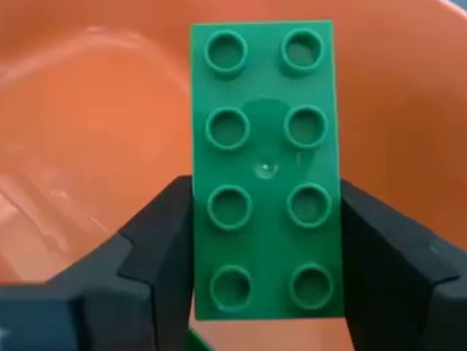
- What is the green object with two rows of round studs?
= It is a green toy building brick.
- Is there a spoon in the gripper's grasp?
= No, there is no spoon in the gripper's grasp.
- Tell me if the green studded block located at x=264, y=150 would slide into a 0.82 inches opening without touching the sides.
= No
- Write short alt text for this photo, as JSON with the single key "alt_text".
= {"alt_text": "A green toy brick between dark gripper fingers, in front of an orange surface."}
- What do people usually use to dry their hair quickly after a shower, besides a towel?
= A hair dryer
